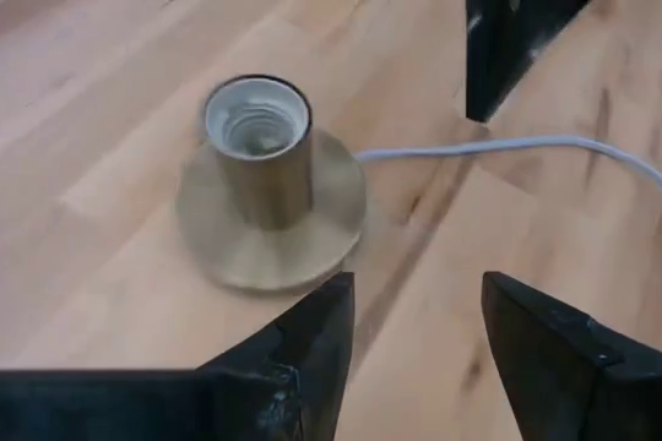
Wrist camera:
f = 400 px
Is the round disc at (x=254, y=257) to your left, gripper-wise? yes
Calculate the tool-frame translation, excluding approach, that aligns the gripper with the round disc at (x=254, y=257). It's 7.8 cm left and 3.1 cm down in the gripper's frame.
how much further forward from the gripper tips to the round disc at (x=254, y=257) That'd be 9.0 cm.
